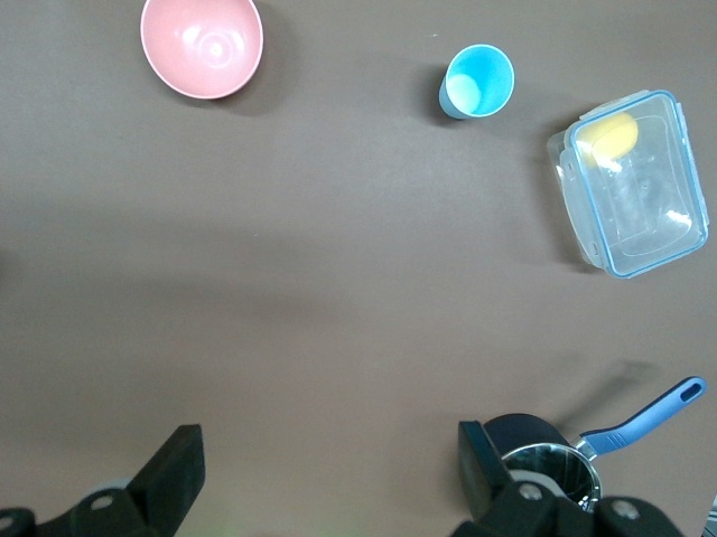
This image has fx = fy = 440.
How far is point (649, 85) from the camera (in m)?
0.56
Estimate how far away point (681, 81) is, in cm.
56.0
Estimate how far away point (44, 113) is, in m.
0.53
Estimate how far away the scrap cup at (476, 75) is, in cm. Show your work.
True size ≈ 8.2 cm
Edges: (476, 45), (476, 116)
Apparent size = 116 − 45 = 71 px
Depth = focal length × true size ÷ apparent size = 440 × 8.2 ÷ 71 = 50.8 cm
